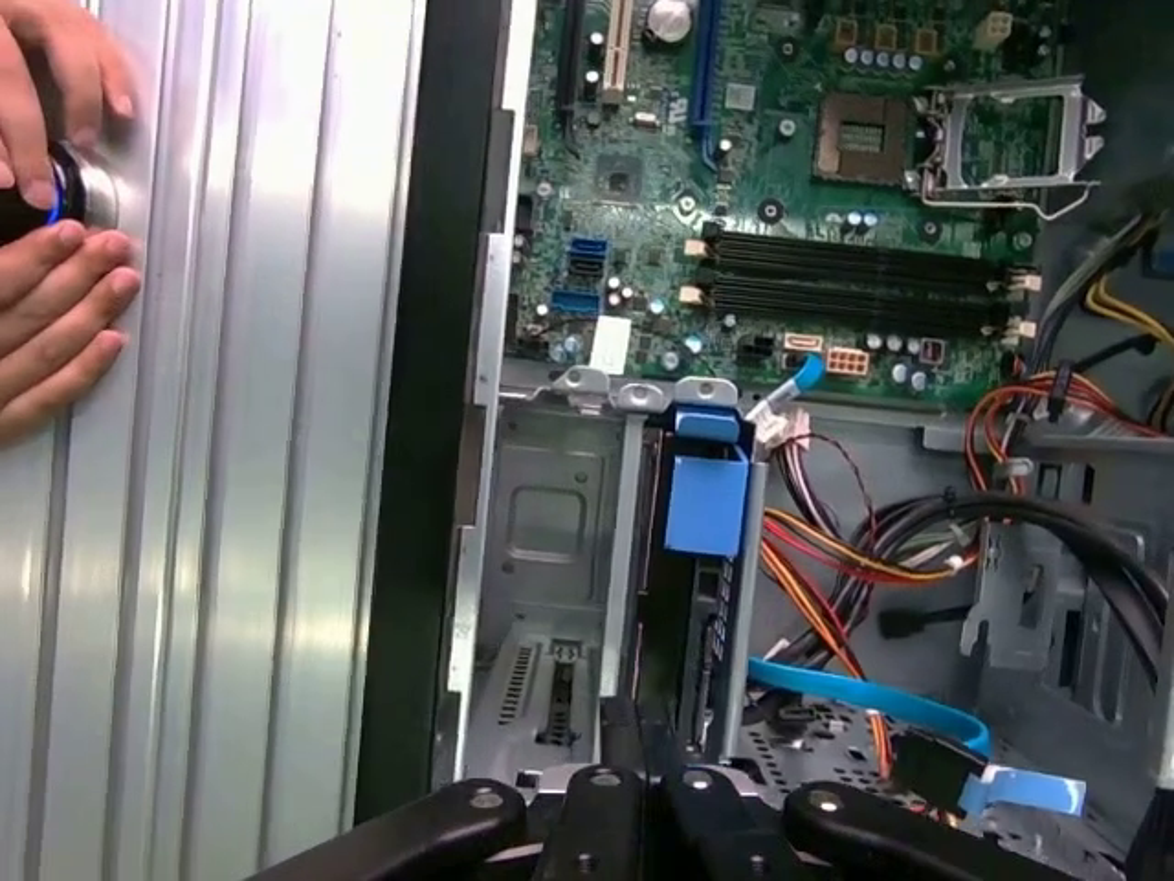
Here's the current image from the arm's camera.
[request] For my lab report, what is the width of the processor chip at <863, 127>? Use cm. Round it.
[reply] Around 4 cm
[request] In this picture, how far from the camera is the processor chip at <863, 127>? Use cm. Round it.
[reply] Around 33 cm
